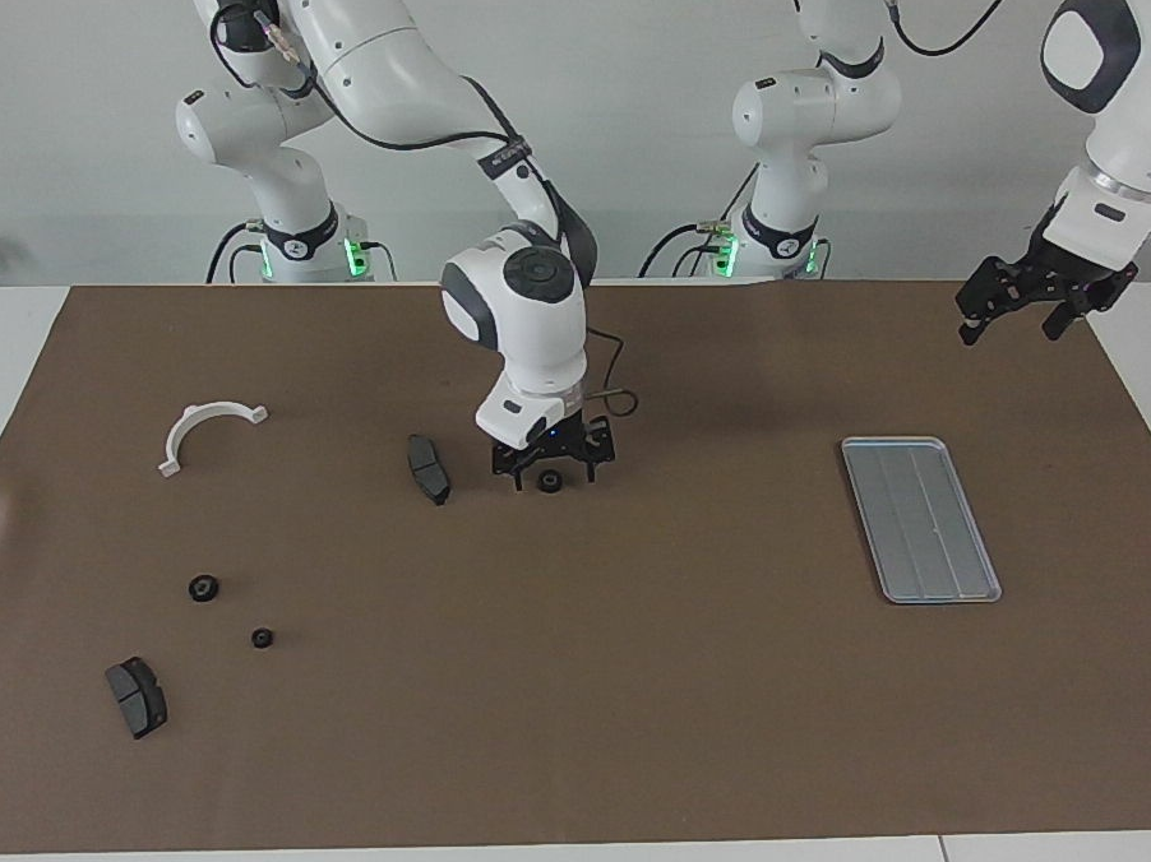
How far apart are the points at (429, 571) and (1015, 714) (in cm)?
67.9
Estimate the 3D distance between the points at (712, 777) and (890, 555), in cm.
35.7
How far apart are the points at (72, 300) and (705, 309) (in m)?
0.978
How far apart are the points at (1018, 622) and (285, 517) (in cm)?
90.0
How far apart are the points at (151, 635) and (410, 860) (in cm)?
39.1
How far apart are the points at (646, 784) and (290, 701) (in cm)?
39.3
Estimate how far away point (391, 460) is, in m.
1.044
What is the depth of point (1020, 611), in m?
0.937
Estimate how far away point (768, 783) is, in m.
0.815
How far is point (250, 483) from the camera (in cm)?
101.7
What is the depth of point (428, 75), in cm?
76.9
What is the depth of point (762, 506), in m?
1.015
